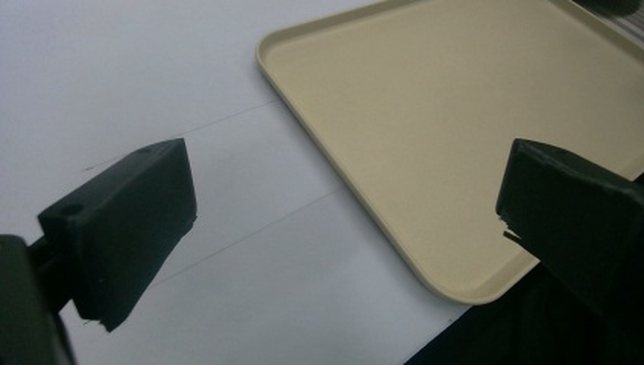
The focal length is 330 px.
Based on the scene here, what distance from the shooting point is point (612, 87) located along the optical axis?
329 mm

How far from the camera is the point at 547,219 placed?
0.076 meters

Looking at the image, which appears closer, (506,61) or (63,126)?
(63,126)

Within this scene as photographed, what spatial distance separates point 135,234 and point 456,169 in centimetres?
22.9

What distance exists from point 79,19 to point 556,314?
0.415 meters

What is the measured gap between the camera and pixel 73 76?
0.242 m

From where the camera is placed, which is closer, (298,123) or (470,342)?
(470,342)

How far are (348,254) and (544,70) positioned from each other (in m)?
0.289

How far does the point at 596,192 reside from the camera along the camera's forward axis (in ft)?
0.212

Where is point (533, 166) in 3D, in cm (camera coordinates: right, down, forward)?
(5.1, -0.4, 7.8)

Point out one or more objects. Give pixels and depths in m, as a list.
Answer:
- white mat [114, 75]: 0.248 m
- empty beige tray [424, 98]: 0.283 m

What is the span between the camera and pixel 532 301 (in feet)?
0.659

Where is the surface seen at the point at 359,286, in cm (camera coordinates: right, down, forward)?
(2.2, 6.1, 19.3)

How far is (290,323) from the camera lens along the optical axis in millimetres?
177

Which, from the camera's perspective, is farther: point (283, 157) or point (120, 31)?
point (120, 31)

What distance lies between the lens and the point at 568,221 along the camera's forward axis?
0.231 ft

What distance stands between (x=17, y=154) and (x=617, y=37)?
56.1cm

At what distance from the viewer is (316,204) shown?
0.217m
